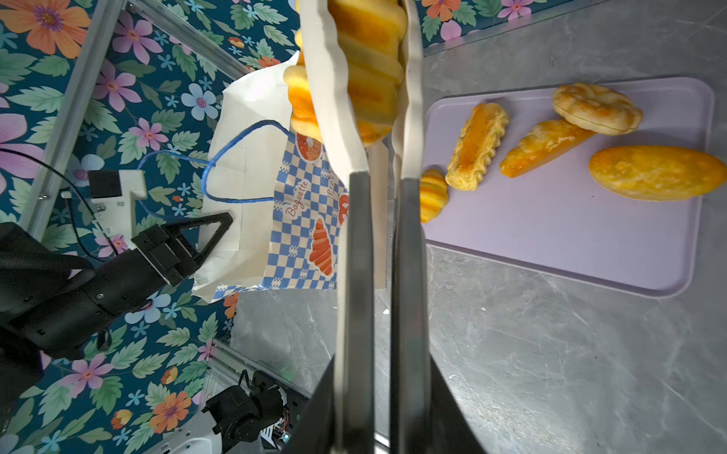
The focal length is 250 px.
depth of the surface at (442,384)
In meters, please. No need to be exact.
The depth of the surface at (442,384) is 0.07 meters.
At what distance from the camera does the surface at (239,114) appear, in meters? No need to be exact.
The photo places the surface at (239,114) at a depth of 0.38 meters.
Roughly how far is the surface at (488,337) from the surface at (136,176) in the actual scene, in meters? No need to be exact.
distance from the surface at (488,337) to the surface at (136,176) is roughly 0.52 meters
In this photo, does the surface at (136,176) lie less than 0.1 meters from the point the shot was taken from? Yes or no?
no
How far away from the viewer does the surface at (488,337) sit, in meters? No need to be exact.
In this image, the depth of the surface at (488,337) is roughly 0.39 meters.
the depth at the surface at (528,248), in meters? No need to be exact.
The z-distance from the camera to the surface at (528,248) is 0.39 meters.
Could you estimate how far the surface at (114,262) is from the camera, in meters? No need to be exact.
In camera coordinates, the surface at (114,262) has a depth of 0.28 meters.
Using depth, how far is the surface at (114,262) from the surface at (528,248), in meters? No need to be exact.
The distance separating the surface at (114,262) and the surface at (528,248) is roughly 0.53 meters.
